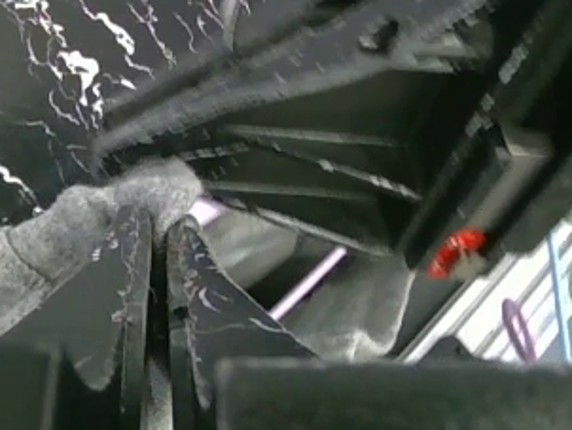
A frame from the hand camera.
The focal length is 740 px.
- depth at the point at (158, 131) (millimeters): 172
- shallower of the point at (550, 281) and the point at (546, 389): point at (546, 389)
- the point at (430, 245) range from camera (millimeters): 183
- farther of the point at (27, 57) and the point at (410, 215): point at (27, 57)
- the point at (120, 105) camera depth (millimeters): 184
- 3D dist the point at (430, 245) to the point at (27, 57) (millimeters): 554
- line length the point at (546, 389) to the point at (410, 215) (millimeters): 144
